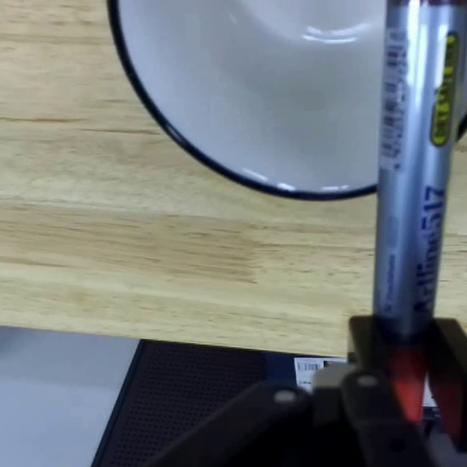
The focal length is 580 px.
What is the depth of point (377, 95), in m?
0.193
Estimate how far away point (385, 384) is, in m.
0.126
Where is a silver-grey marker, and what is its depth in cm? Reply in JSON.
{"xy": [418, 108], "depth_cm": 12.8}
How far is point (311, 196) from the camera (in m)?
0.180
